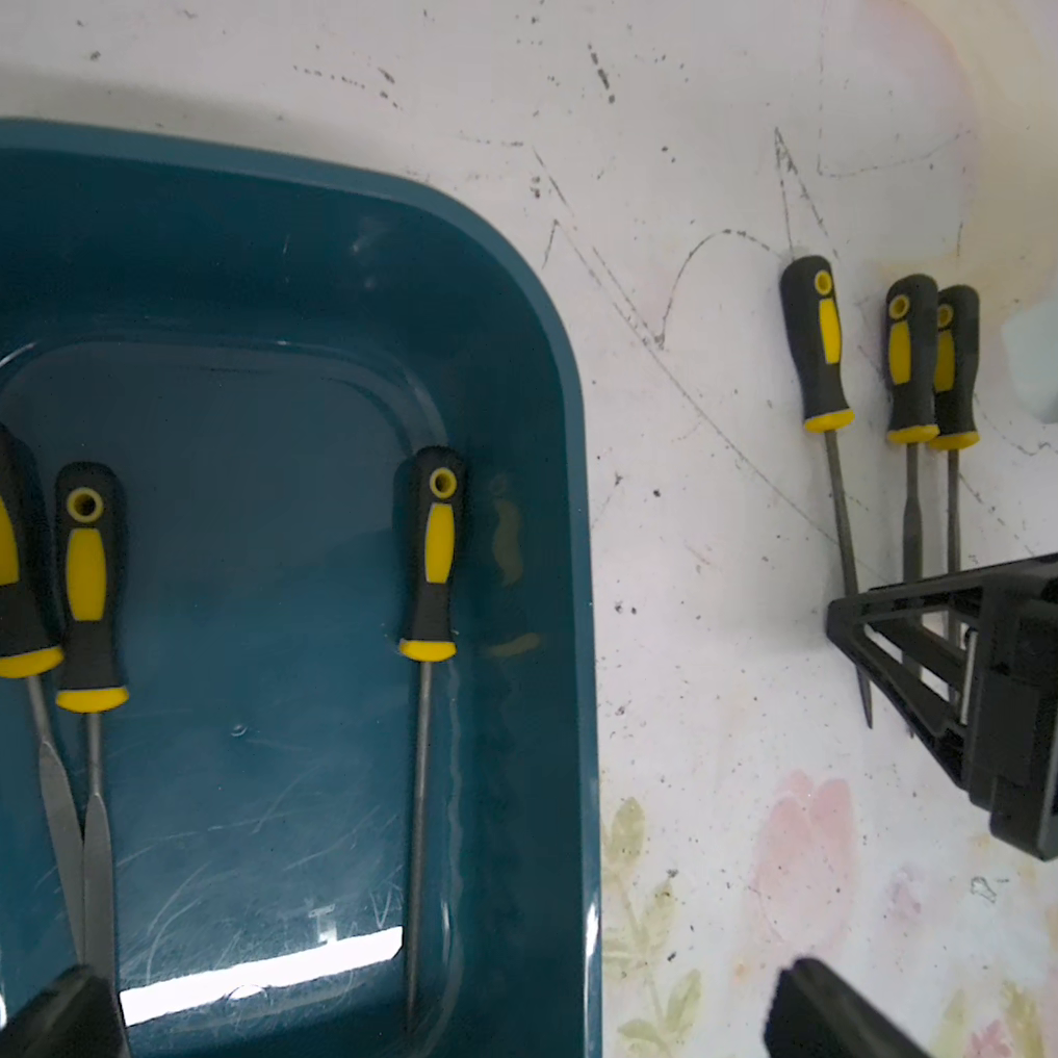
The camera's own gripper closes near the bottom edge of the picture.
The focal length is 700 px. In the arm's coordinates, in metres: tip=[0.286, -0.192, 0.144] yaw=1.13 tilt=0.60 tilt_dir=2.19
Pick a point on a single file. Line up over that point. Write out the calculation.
Single file: pixel (432, 556)
Where the gripper would land: (311, 804)
Error right in the picture ≈ 0.034 m
Error up in the picture ≈ 0.071 m
Picture right, in the arm's axes = (cos(yaw), sin(yaw)) = (cos(1.13), sin(1.13)) = (0.427, 0.904)
Picture up, in the arm's axes = (-sin(yaw), cos(yaw)) = (-0.904, 0.427)
Move = error right * picture right + error up * picture up = 0.034 * (0.427, 0.904) + 0.071 * (-0.904, 0.427) = (-0.050, 0.061) m
Goal = tip + move = (0.286, -0.192) + (-0.050, 0.061) = (0.236, -0.131) m
Length of the move = sqrt((-0.050)^2 + 0.061^2) = 0.079 m
Lined up before the move (within 0.02 m)? 0.079 >= 0.02, so no
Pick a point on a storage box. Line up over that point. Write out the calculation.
Storage box: pixel (562, 603)
Where the gripper would land: (311, 804)
Error right in the picture ≈ 0.055 m
Error up in the picture ≈ 0.056 m
Picture right, in the arm's axes = (cos(yaw), sin(yaw)) = (cos(1.13), sin(1.13)) = (0.427, 0.904)
Picture up, in the arm's axes = (-sin(yaw), cos(yaw)) = (-0.904, 0.427)
Move = error right * picture right + error up * picture up = 0.055 * (0.427, 0.904) + 0.056 * (-0.904, 0.427) = (-0.027, 0.074) m
Goal = tip + move = (0.286, -0.192) + (-0.027, 0.074) = (0.259, -0.118) m
Length of the move = sqrt((-0.027)^2 + 0.074^2) = 0.079 m
Lined up before the move (within 0.02 m)? 0.079 >= 0.02, so no
